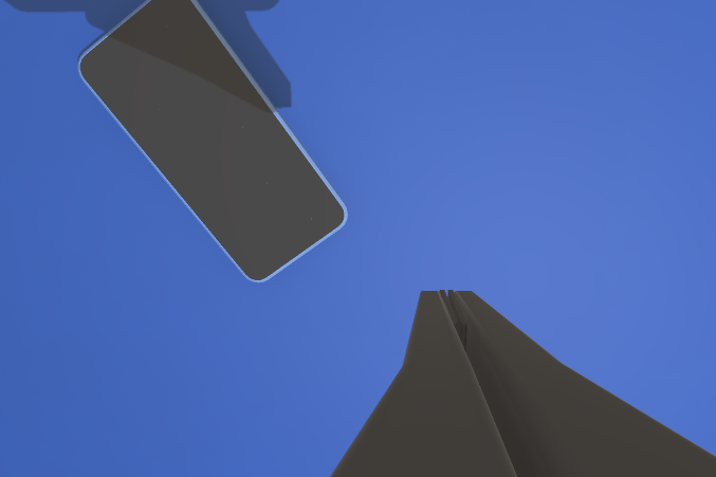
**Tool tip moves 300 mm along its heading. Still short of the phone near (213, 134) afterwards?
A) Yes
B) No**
B)

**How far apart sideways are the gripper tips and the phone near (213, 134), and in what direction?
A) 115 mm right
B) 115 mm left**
B)

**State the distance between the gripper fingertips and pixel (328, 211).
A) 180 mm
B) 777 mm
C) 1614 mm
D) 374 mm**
A)

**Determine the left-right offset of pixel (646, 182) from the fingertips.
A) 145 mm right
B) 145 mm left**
A)

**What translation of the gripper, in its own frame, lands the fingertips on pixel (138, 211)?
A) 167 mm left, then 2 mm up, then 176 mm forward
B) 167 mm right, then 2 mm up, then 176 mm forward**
A)

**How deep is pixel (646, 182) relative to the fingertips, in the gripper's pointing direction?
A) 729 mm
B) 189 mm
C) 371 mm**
B)

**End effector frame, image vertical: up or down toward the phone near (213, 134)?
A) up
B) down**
A)

